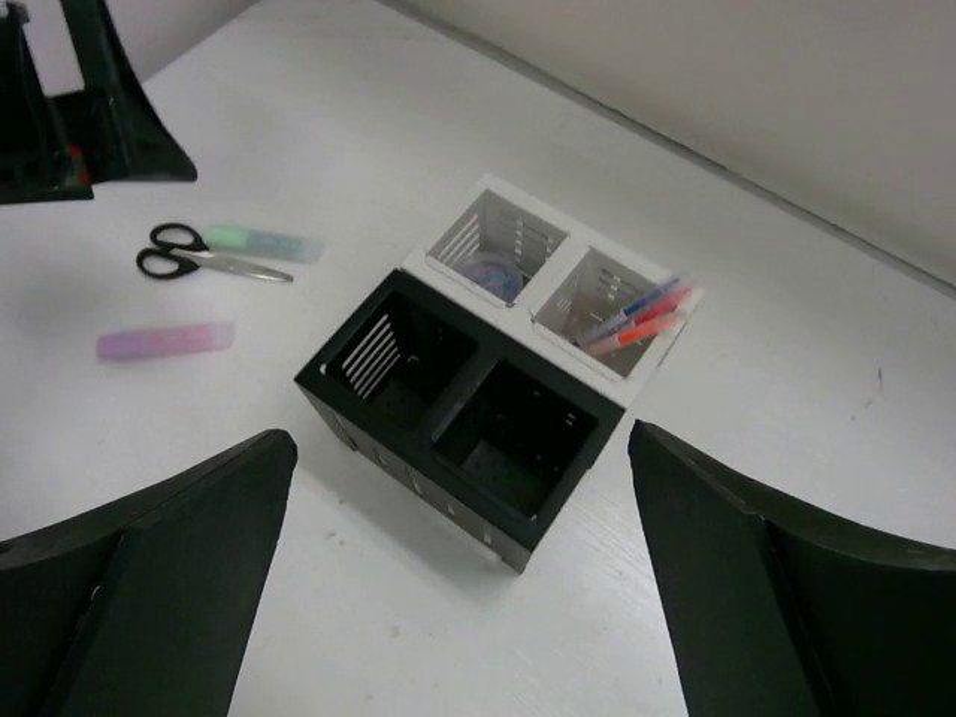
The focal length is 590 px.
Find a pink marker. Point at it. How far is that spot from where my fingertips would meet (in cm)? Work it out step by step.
Where the fingertips would meet: at (459, 439), depth ≈ 14.9 cm
Pink marker: at (200, 336), depth ≈ 53.2 cm
Forward = object depth − fingertip depth = 53.2 − 14.9 = 38.3 cm
Right of the fingertips ≈ -24.8 cm
Down from the fingertips ≈ -4.3 cm
Straight-line distance = √(forward² + right² + down²) = √(38.3² + (-24.8)² + (-4.3)²) = 45.8 cm
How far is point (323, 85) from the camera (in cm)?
68.1
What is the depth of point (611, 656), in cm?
42.6
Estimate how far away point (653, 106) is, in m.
0.64
